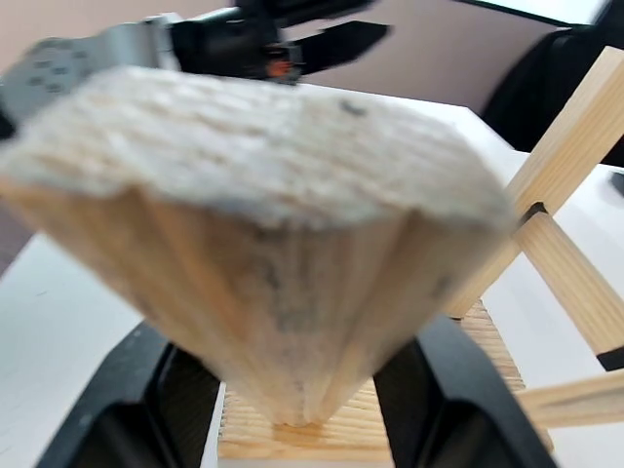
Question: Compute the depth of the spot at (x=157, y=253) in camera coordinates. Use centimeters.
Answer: Measured from the camera, the spot at (x=157, y=253) is 4.4 centimetres away.

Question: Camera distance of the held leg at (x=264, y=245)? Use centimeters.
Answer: The distance between the lens and the held leg at (x=264, y=245) is 4.1 centimetres.

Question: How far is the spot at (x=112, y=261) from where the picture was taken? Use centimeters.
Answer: In this image, the depth of the spot at (x=112, y=261) is roughly 4.5 centimetres.

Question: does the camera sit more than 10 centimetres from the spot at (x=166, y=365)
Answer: No

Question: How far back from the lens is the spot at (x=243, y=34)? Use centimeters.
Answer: In this image, the depth of the spot at (x=243, y=34) is roughly 18.8 centimetres.

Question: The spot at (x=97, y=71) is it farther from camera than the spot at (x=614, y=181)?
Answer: No

